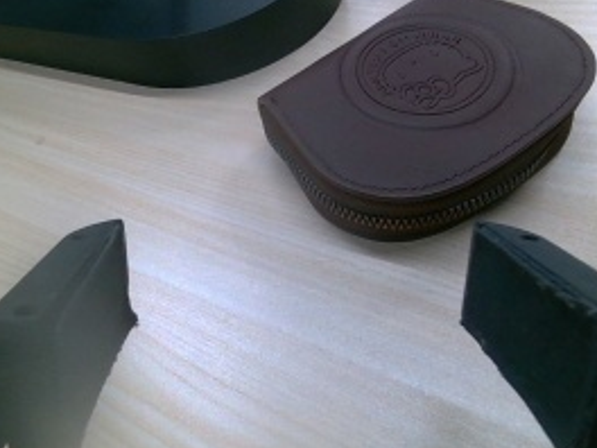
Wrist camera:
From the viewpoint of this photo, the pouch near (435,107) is 6.8 inches away.
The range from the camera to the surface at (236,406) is 5.8 inches.
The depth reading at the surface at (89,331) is 3.0 inches.
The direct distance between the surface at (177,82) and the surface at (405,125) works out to 5.1 inches.
